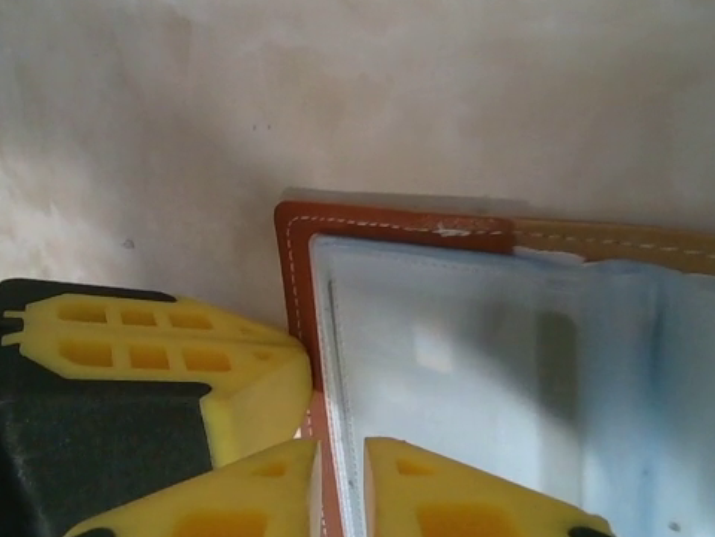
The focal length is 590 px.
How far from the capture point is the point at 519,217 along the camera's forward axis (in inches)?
4.16

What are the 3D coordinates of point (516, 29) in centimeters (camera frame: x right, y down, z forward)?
(2.6, -3.9, 9.6)

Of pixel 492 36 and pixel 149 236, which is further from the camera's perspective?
pixel 149 236

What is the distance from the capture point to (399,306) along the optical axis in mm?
117

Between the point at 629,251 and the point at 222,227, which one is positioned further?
the point at 222,227

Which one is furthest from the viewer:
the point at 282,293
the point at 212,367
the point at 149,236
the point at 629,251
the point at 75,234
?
the point at 75,234

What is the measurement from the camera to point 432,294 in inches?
4.37

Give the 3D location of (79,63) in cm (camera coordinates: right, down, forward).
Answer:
(-8.3, -6.1, 16.9)

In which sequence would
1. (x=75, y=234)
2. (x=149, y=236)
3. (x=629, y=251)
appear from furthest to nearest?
(x=75, y=234)
(x=149, y=236)
(x=629, y=251)

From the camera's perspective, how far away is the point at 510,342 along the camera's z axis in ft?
0.34

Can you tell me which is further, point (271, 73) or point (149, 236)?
point (149, 236)

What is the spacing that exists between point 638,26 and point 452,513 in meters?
0.07

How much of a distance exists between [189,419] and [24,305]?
0.05m

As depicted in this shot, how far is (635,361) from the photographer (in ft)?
0.30

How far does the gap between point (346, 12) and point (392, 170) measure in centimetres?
3.2

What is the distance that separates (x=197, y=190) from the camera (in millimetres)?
156

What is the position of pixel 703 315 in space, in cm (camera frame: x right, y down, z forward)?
(5.0, 0.7, 8.6)

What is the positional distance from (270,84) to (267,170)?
0.80 inches

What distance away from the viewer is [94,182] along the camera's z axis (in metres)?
0.18

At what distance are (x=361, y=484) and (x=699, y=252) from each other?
9.7cm

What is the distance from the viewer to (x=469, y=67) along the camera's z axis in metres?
0.10

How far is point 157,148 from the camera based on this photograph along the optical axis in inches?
6.32

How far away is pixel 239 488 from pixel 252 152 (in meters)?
0.09
